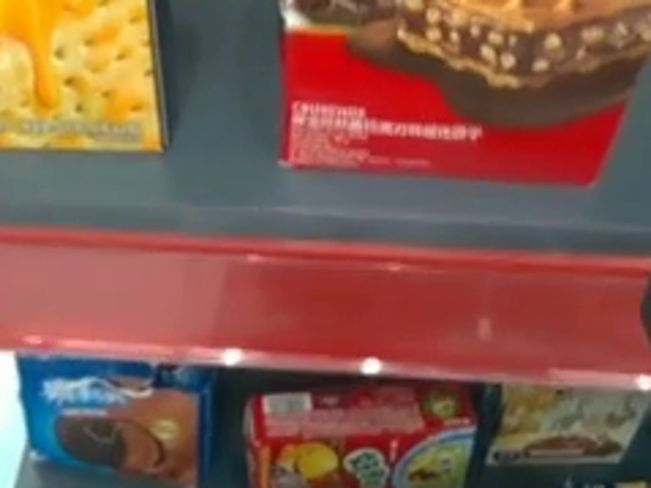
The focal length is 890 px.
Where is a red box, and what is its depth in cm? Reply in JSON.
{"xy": [355, 445], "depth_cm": 60.8}
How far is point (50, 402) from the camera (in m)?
0.635
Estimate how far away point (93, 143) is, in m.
0.281
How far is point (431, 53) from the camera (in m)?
0.238
